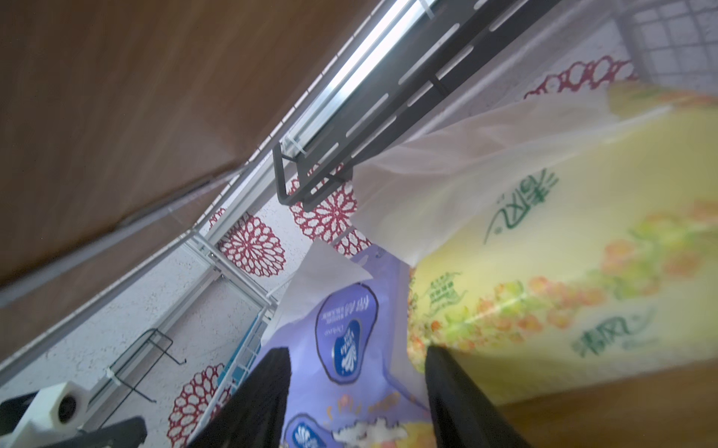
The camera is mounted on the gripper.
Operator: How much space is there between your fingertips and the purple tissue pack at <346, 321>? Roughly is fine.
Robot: 0.05 meters.
